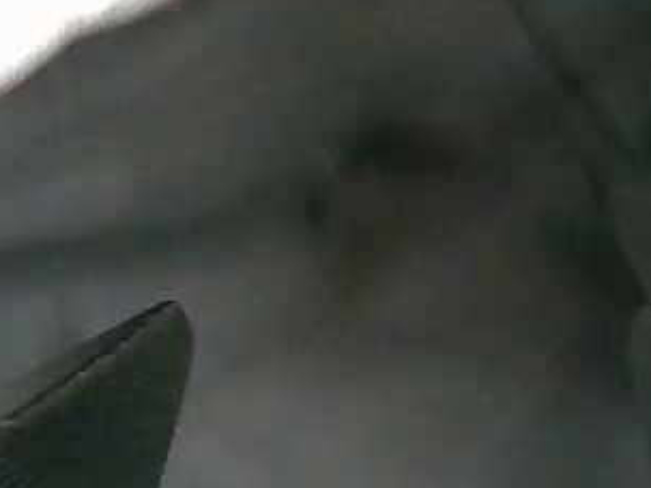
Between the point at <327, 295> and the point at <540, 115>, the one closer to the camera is the point at <540, 115>.
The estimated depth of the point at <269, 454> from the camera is twenty-six centimetres.
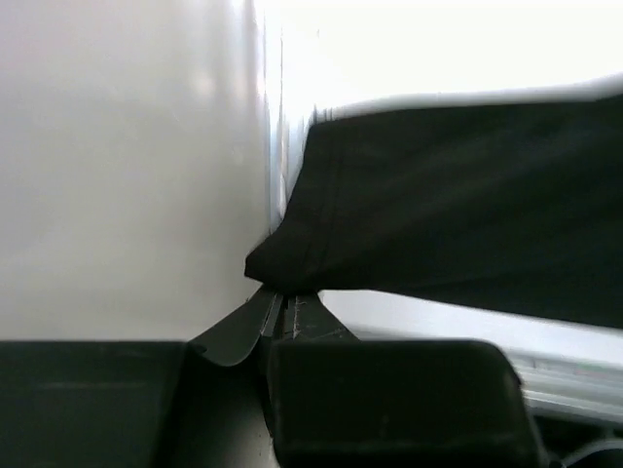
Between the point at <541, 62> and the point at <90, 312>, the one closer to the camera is the point at <541, 62>.
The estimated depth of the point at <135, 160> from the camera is thirty-six centimetres.
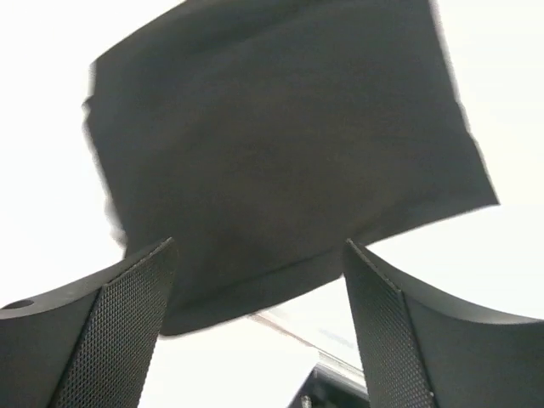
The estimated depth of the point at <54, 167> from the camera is thirty-three centimetres.
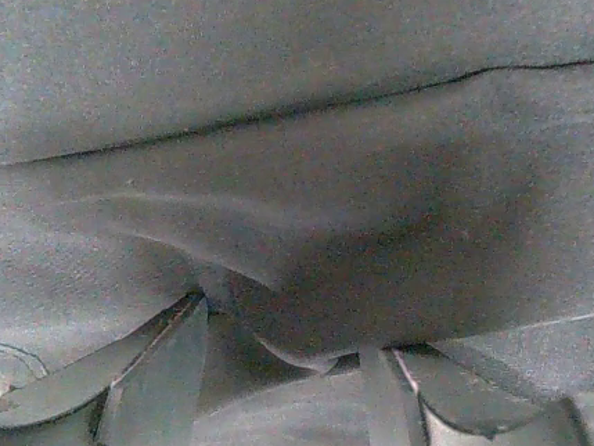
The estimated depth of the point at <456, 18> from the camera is nine centimetres.
